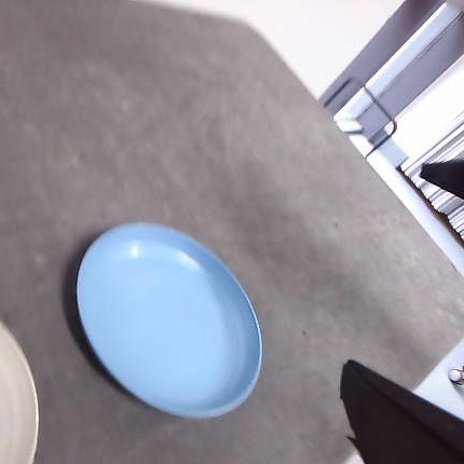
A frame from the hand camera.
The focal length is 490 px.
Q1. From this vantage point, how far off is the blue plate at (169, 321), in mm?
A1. 471 mm

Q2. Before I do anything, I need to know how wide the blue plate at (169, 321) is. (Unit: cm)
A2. 19.5 cm

